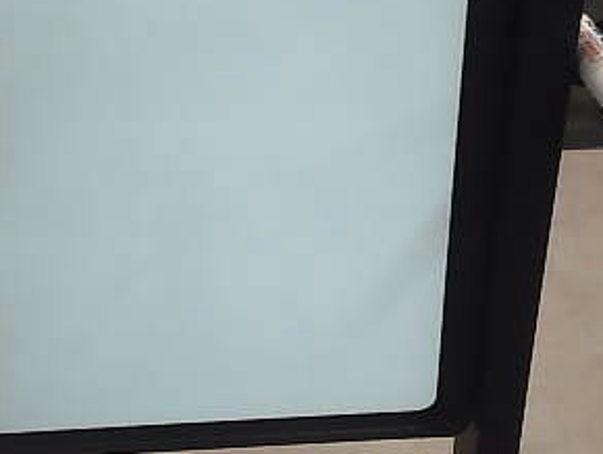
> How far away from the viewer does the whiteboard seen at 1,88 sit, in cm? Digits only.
35.0
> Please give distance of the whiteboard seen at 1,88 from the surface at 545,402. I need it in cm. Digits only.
131.0
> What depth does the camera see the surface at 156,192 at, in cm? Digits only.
37.7
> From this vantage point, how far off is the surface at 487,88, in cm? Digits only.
35.6
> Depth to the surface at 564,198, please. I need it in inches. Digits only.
81.7
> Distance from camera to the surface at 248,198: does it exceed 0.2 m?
yes
